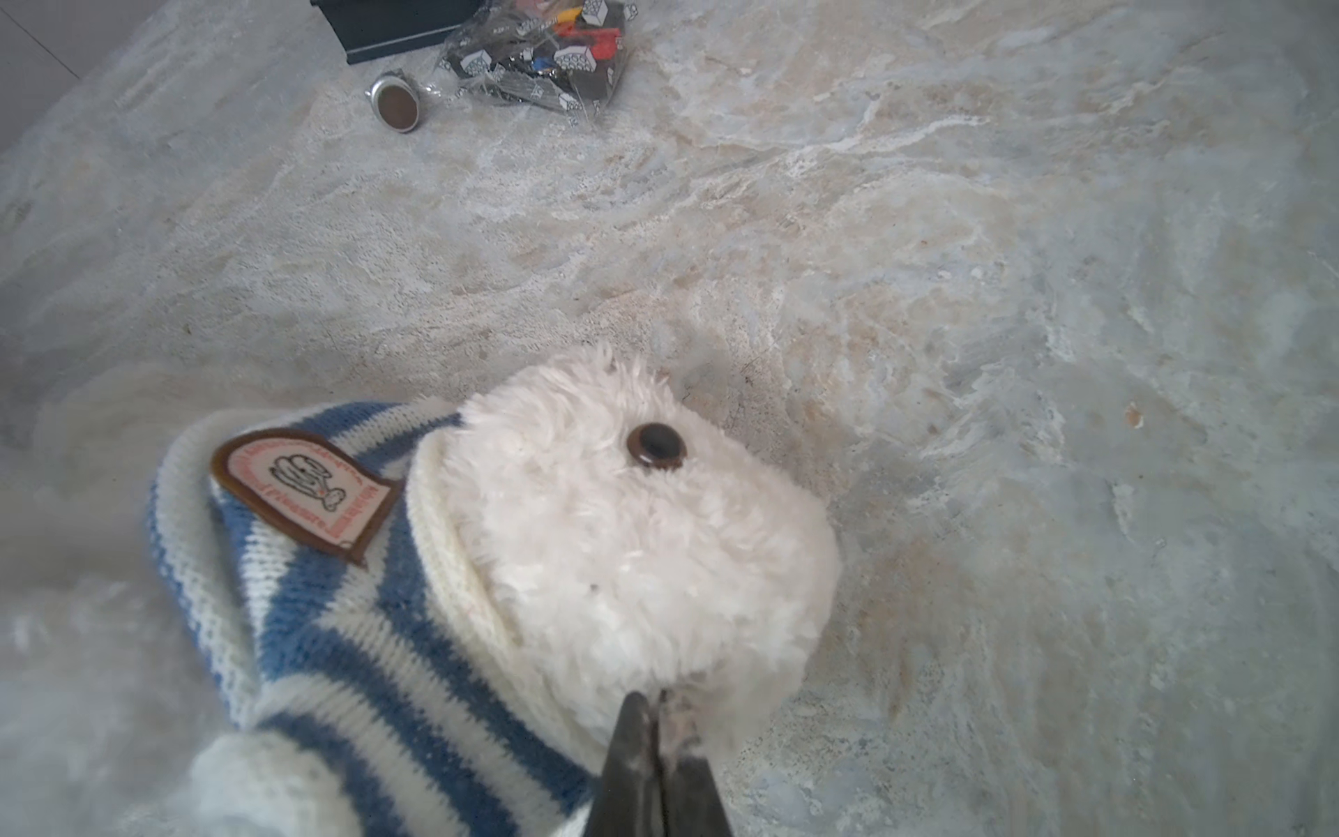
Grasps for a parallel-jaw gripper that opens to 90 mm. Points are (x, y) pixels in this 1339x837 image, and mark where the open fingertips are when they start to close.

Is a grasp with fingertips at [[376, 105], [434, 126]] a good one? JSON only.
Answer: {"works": true}

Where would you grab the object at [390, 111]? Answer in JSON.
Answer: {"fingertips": [[372, 137], [439, 107]]}

